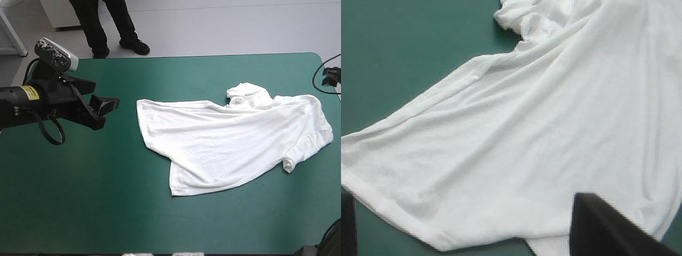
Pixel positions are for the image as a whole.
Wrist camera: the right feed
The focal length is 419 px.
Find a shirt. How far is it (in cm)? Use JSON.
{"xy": [568, 124], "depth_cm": 56.2}
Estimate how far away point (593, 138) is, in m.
0.55
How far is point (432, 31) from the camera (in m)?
0.66
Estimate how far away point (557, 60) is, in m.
0.61
